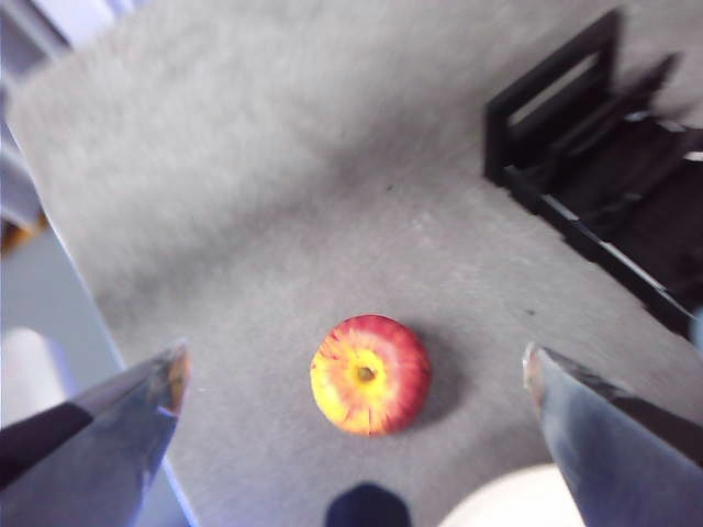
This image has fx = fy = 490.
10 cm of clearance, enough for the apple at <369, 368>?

yep

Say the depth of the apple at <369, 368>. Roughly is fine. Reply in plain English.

The apple at <369, 368> has a depth from the camera of 11 in.

